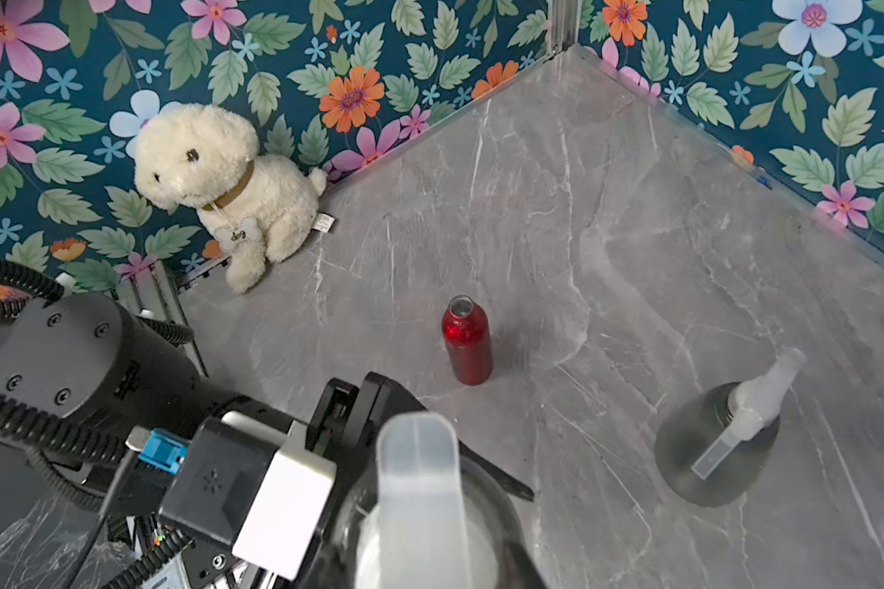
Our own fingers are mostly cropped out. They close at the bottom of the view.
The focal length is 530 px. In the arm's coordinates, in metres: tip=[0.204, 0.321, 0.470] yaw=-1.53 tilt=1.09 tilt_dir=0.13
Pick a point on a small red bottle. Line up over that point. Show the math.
Small red bottle: at (467, 337)
Spot straight below the gripper: (408, 576)
Offset right in the picture ≈ 0.001 m
Offset up in the picture ≈ 0.241 m
Picture right, in the arm's axes = (cos(yaw), sin(yaw)) = (cos(-1.53), sin(-1.53)) = (0.041, -0.999)
Picture up, in the arm's axes = (-sin(yaw), cos(yaw)) = (0.999, 0.041)
Move = offset right × picture right + offset up × picture up = 0.001 × (0.041, -0.999) + 0.241 × (0.999, 0.041) = (0.241, 0.009) m
New position = tip + move = (0.204, 0.321) + (0.241, 0.009) = (0.445, 0.330) m
Length of the move = √(0.241² + 0.009²) = 0.241 m
Lined up before moving (within 0.02 m)? 0.241 ≥ 0.02, so no
